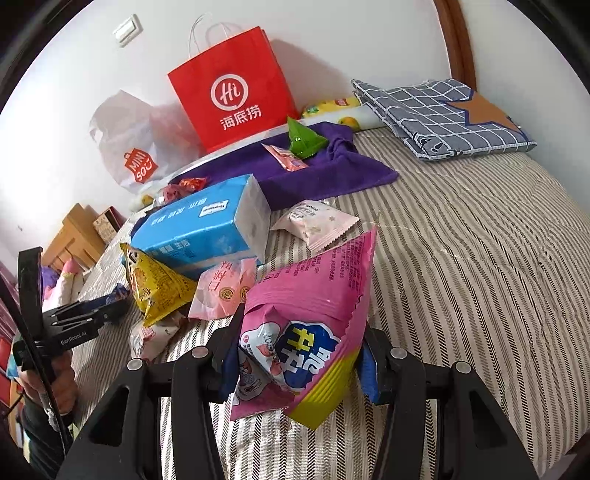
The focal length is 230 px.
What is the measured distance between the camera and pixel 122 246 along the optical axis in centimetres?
16.4

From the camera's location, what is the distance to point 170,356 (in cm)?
15.3

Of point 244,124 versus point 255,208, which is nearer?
point 255,208

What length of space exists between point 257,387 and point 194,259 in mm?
138

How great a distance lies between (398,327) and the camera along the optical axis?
123mm

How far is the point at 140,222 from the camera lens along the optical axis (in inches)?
11.96

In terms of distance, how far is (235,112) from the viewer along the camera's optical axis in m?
0.405

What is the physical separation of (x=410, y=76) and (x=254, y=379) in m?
0.669

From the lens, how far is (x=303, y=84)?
1.466 ft

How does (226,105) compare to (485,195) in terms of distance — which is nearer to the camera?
(485,195)

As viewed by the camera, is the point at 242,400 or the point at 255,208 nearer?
the point at 242,400

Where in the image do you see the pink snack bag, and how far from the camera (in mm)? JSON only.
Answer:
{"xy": [310, 321], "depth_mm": 81}

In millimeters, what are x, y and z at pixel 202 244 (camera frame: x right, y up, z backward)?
(-80, 6, -175)

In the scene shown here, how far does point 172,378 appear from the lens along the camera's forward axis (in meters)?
0.064

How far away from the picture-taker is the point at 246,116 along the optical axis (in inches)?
16.17

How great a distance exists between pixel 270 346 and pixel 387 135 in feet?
1.274

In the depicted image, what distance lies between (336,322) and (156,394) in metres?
0.075

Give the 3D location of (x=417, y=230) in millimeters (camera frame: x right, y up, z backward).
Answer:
(99, 18, -172)
